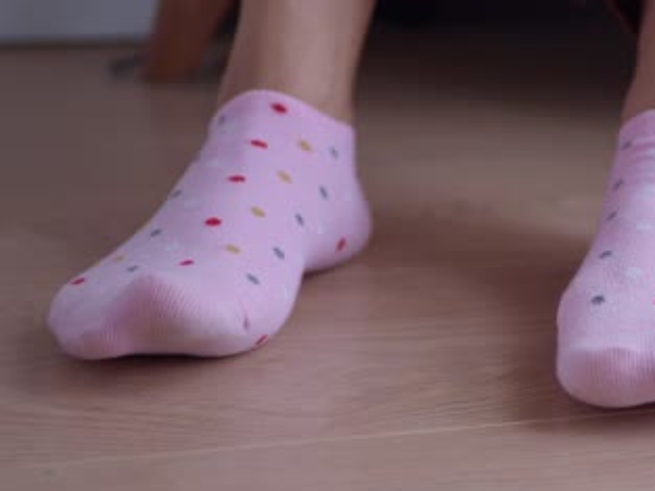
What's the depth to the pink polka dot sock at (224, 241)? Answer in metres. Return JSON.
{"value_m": 0.749}
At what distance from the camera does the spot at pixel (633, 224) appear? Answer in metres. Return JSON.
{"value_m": 0.760}
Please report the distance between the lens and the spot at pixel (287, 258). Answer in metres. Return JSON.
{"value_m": 0.769}
